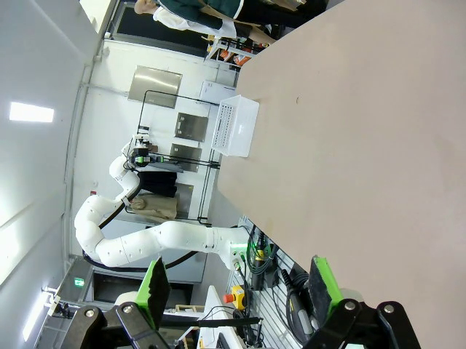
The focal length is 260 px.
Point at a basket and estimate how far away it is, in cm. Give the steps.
Location: (235, 125)
Endpoints: (228, 155), (241, 96)
Size in the image = sqrt((241 - 228)^2 + (155 - 96)^2) = 60 px
True size ≈ 19.8 cm
Depth = focal length * true size / size in the image = 260 * 19.8 / 60 = 85.8 cm
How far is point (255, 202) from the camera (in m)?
0.773
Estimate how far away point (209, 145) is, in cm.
426.5
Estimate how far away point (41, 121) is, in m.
2.211
